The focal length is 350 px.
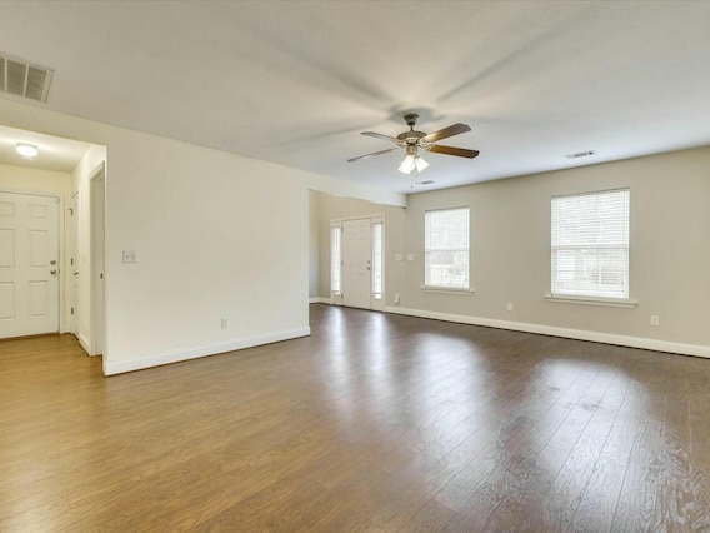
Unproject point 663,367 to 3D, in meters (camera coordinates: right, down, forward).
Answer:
(3.34, 1.09, 3.88)

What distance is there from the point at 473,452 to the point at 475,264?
4516 mm

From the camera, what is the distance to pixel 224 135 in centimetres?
380

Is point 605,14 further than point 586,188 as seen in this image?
No

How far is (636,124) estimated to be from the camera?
3.53 m

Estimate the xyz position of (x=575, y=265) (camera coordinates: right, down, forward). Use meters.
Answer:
(3.21, -0.01, 5.20)

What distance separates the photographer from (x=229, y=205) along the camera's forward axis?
444cm

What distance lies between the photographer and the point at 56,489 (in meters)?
1.78

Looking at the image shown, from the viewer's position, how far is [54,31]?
205 cm

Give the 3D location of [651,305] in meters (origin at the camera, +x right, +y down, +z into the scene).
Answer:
(3.79, 0.50, 4.58)

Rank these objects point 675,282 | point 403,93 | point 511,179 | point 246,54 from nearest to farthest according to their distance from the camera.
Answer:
point 246,54 < point 403,93 < point 675,282 < point 511,179

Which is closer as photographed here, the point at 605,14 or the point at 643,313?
the point at 605,14

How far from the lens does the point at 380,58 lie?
2328 millimetres

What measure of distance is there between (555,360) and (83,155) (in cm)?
638

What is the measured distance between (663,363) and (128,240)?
5.96 metres

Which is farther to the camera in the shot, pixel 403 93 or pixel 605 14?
pixel 403 93

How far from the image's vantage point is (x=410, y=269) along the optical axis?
24.0 feet

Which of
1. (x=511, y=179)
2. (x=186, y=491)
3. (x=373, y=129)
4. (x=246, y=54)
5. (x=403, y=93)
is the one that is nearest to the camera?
(x=186, y=491)

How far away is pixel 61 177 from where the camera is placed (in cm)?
539

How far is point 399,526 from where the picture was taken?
1571 mm

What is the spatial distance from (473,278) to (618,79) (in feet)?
13.2

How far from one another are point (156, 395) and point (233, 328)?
4.95 ft

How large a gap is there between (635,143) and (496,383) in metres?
3.22
